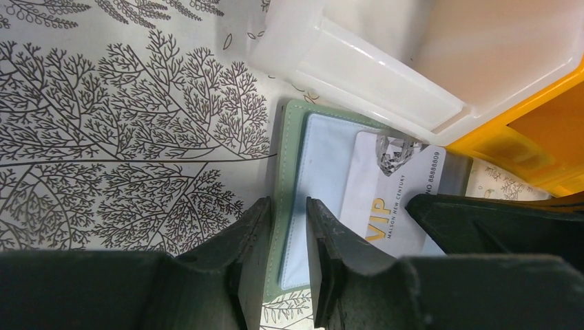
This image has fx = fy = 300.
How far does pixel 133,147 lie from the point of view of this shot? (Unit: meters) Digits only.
0.119
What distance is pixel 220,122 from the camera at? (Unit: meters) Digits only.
0.134
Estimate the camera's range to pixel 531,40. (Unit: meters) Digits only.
0.129
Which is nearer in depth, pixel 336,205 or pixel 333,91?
pixel 333,91
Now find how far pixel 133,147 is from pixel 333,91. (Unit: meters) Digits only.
0.085
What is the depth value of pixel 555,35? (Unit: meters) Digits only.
0.123
